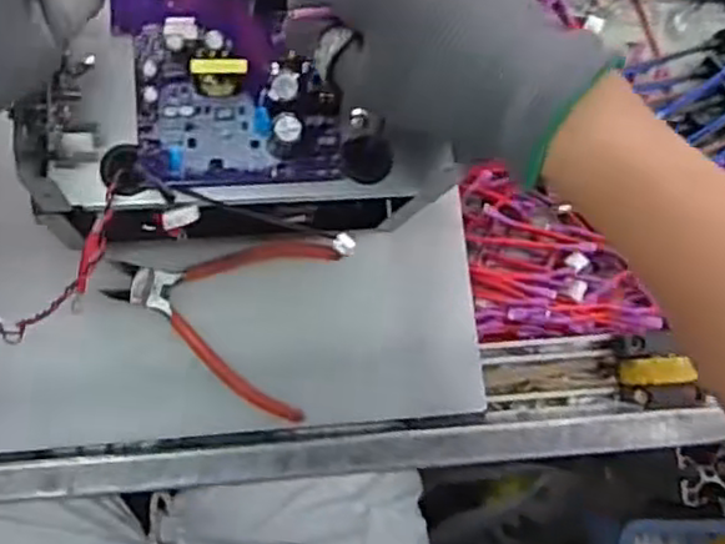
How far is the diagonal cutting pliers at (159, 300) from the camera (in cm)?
52.9
